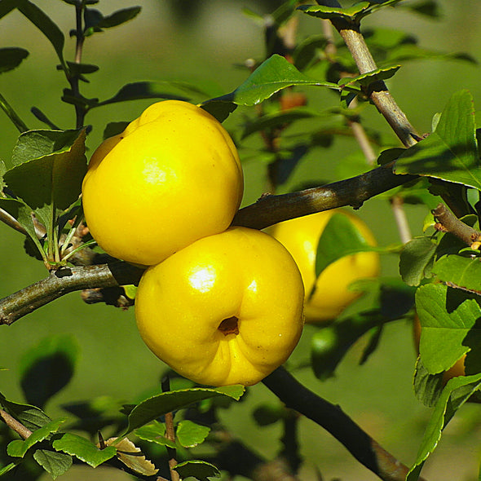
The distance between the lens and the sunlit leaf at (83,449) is 253 millimeters.
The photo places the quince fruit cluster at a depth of 256 millimeters.
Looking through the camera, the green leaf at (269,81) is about 274 millimeters away.
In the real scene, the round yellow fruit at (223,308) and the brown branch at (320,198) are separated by 42 millimeters, point to point.
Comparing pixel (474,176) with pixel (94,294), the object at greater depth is pixel (94,294).
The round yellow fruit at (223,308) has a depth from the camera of 250 millimeters.
